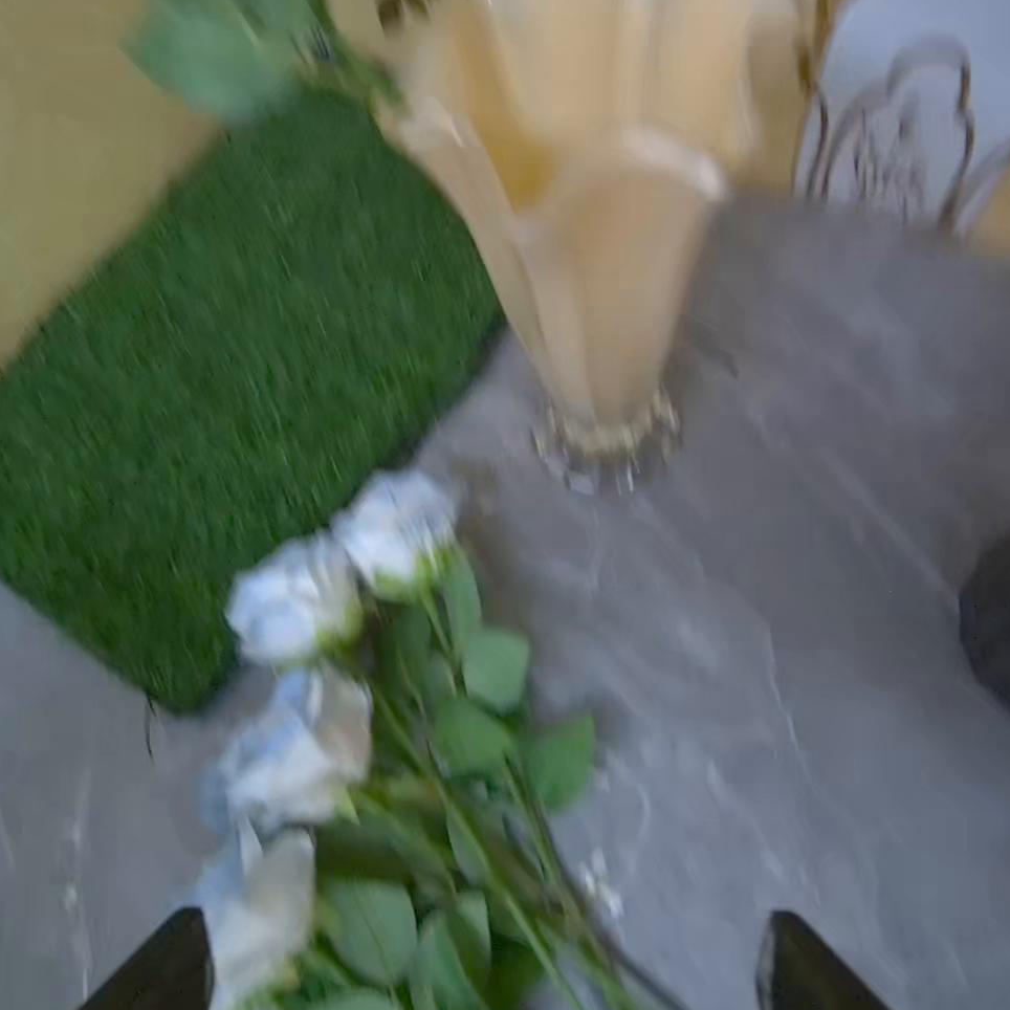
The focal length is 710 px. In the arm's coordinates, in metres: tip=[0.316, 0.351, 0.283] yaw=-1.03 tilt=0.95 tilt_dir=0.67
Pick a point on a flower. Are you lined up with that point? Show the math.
Flower: pixel (294, 599)
Spot straight below the gripper: (579, 939)
Gap right in the image ≈ -0.132 m
Gap up in the image ≈ 0.142 m
Image right, in the arm's axes = (cos(yaw), sin(yaw)) = (cos(-1.03), sin(-1.03)) = (0.515, -0.857)
Image up, in the arm's axes = (-sin(yaw), cos(yaw)) = (0.857, 0.515)
Move = gap right * image right + gap up * image up = -0.132 * (0.515, -0.857) + 0.142 * (0.857, 0.515) = (0.054, 0.186) m
Goal = tip + move = (0.316, 0.351) + (0.054, 0.186) = (0.370, 0.537) m
Length of the move = sqrt(0.054^2 + 0.186^2) = 0.194 m
Lined up (within 0.02 m)? 0.194 >= 0.02, so no
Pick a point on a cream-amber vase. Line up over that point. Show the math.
Cream-amber vase: pixel (573, 40)
Spot straight below the gripper: (579, 939)
Gap right in the image ≈ 0.026 m
Gap up in the image ≈ 0.303 m
Image right, in the arm's axes = (cos(yaw), sin(yaw)) = (cos(-1.03), sin(-1.03)) = (0.515, -0.857)
Image up, in the arm's axes = (-sin(yaw), cos(yaw)) = (0.857, 0.515)
Move = gap right * image right + gap up * image up = 0.026 * (0.515, -0.857) + 0.303 * (0.857, 0.515) = (0.273, 0.134) m
Goal = tip + move = (0.316, 0.351) + (0.273, 0.134) = (0.589, 0.485) m
Length of the move = sqrt(0.273^2 + 0.134^2) = 0.304 m
Lined up before moving (within 0.02 m)? 0.304 >= 0.02, so no
